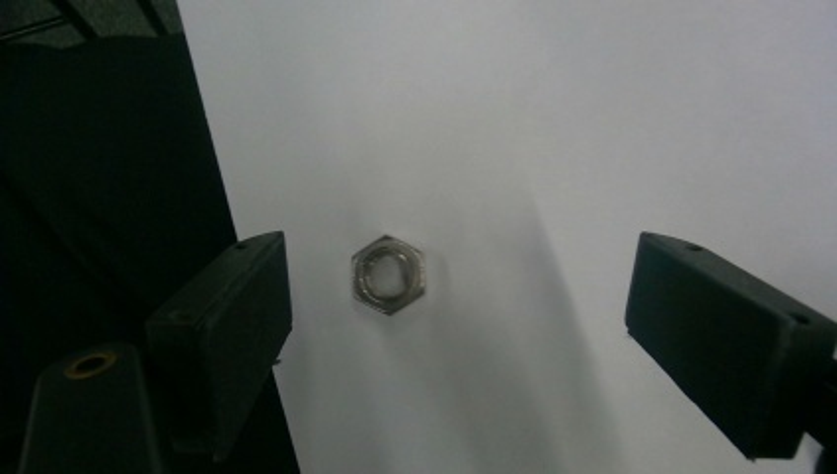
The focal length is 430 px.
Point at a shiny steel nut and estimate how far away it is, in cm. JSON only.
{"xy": [391, 251], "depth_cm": 12.3}
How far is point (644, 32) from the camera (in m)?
0.138
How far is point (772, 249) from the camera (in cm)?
13.0
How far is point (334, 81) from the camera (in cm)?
14.1
